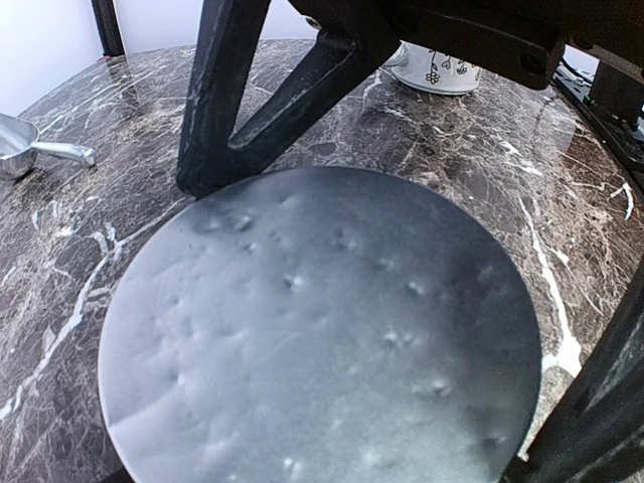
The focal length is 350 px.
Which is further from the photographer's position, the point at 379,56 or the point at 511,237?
the point at 511,237

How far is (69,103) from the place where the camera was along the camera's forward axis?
333 mm

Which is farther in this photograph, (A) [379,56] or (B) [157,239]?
(A) [379,56]

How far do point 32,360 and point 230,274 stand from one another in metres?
0.131

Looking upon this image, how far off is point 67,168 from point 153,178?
0.317ft

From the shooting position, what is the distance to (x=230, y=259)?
6.6 cm

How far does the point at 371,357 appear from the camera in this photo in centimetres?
5.2

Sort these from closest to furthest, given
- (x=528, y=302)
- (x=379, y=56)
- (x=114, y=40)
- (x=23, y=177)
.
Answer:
(x=528, y=302), (x=379, y=56), (x=23, y=177), (x=114, y=40)

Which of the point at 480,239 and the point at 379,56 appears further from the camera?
the point at 379,56

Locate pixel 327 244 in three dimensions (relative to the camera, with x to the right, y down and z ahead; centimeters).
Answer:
(0.3, 0.0, 6.8)

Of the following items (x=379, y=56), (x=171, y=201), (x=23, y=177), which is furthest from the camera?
(x=23, y=177)

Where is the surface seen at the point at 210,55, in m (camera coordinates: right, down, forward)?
(-0.021, -0.038, 0.062)

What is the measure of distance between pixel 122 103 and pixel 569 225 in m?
0.397

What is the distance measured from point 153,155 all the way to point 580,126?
372 millimetres

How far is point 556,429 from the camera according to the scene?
43 millimetres

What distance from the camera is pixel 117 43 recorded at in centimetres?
51.7

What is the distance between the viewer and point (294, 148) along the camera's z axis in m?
0.214

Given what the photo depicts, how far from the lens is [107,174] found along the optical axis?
0.208 meters

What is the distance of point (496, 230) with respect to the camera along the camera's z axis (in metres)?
0.159

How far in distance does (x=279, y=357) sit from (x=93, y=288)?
135 millimetres

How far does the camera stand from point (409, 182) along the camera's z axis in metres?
0.078

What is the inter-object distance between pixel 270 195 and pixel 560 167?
228mm

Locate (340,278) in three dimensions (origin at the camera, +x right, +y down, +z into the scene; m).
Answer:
(0.005, 0.006, 0.062)
